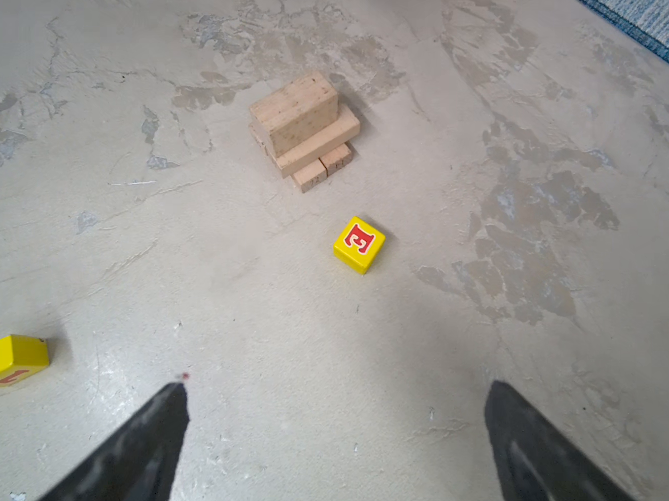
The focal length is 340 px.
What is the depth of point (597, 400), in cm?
23.0
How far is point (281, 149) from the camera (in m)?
0.259
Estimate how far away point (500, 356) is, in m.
0.240
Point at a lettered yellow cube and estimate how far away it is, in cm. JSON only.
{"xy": [13, 357], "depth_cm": 21.0}
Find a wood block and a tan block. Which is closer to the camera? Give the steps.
Wood block: at (297, 110), depth: about 24.5 cm
Tan block: at (311, 174), depth: about 27.7 cm
Depths: 24.5 < 27.7
Answer: wood block
